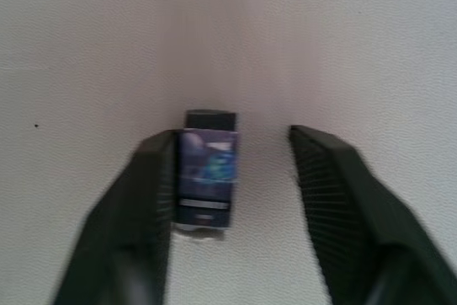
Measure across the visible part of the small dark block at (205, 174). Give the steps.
Physical span ≈ 3.3 cm
Endpoints: (204, 228), (207, 110)
Apparent span = √((207 − 204)² + (228 − 110)²) = 118 px
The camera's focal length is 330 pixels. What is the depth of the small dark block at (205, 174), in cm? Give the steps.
Depth = focal length × physical span / apparent span = 330 × 3.3 / 118 = 9.2 cm
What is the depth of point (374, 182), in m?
0.070
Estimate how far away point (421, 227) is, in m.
0.066
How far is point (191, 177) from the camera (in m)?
0.090
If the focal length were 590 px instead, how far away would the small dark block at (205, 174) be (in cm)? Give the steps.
Depth = focal length × physical span / apparent span = 590 × 3.3 / 118 = 16.5 cm
